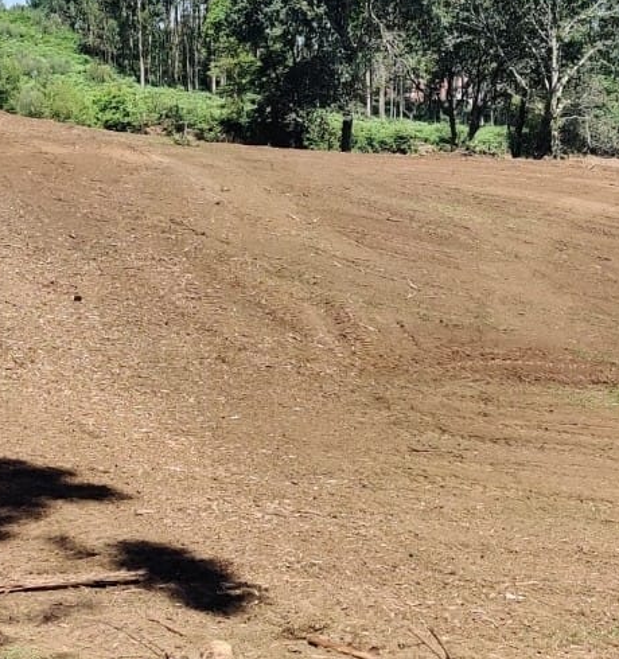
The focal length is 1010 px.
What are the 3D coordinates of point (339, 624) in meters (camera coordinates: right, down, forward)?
(0.17, 1.66, 5.61)

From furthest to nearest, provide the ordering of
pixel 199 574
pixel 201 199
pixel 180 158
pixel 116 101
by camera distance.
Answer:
pixel 116 101 → pixel 180 158 → pixel 201 199 → pixel 199 574

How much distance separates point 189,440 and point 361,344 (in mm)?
3498

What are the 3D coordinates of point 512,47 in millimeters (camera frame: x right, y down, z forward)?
(7950, -10991, 39881)

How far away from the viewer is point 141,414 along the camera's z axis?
9.05 m

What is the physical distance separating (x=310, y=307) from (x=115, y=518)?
5.94 meters

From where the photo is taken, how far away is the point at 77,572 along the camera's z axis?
590 centimetres

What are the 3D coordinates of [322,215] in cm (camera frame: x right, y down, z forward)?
(21, -178, 1608)

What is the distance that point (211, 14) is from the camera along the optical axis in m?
42.5

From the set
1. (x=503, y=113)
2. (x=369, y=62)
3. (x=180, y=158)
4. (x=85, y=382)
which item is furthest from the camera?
(x=503, y=113)

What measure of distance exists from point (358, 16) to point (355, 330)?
1071 inches

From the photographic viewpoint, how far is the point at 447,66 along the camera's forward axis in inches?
1806

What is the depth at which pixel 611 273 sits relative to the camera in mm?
15081

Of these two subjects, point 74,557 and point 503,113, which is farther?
point 503,113

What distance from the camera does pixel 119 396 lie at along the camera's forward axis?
9.42 m

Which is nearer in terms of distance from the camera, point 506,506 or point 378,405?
point 506,506

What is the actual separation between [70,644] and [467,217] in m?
13.2

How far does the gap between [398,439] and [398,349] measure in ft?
8.58

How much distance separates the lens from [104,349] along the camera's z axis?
10405 mm

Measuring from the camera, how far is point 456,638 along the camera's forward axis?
5545mm

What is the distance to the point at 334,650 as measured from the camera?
5.29 meters

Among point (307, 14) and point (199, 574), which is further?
point (307, 14)

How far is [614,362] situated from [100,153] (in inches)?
386
